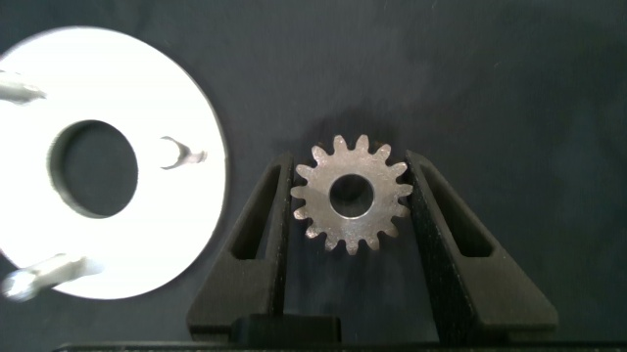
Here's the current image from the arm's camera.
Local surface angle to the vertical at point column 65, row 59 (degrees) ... 89
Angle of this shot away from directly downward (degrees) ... 8
